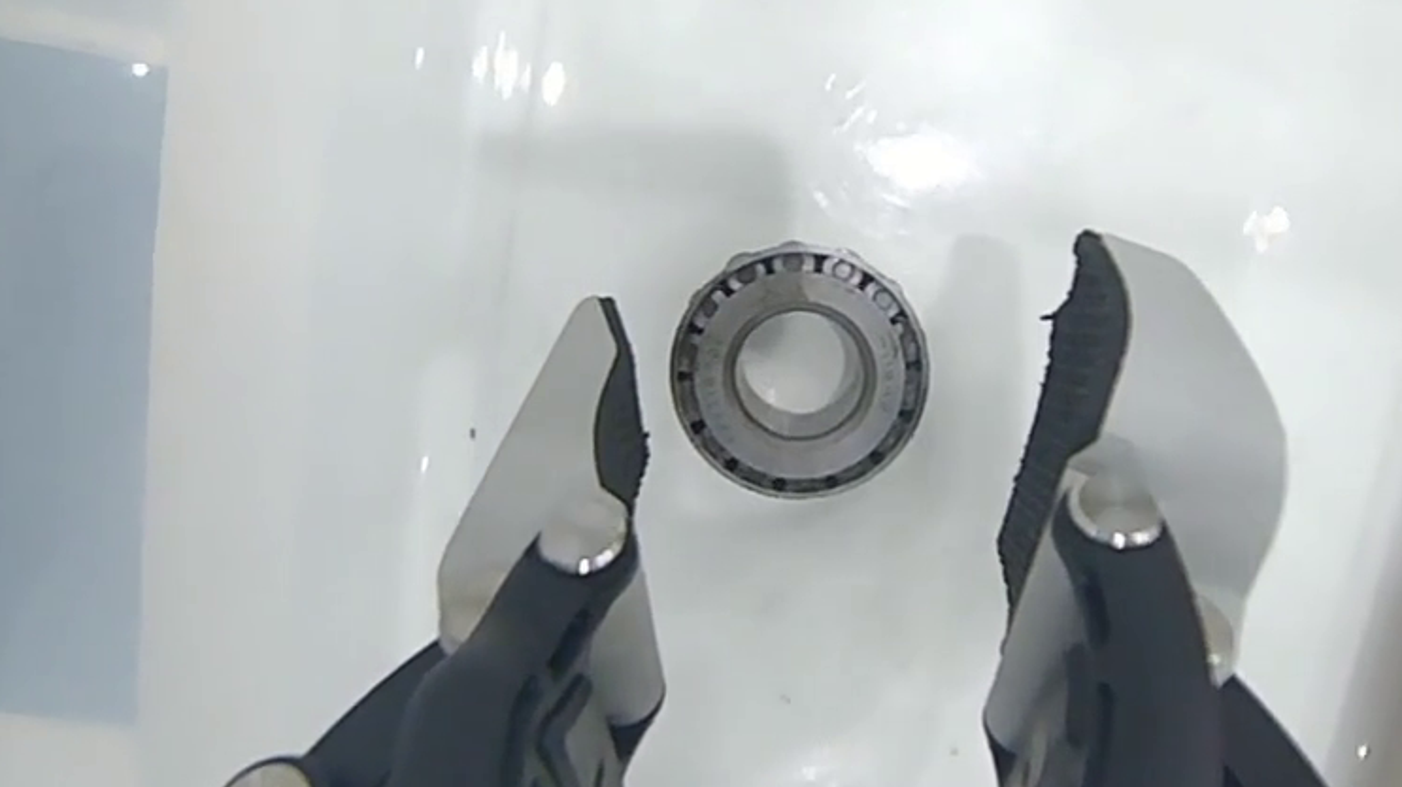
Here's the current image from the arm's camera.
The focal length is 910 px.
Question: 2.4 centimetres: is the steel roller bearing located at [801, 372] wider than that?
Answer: Yes

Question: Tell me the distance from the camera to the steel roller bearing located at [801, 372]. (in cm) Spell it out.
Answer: Fourteen centimetres

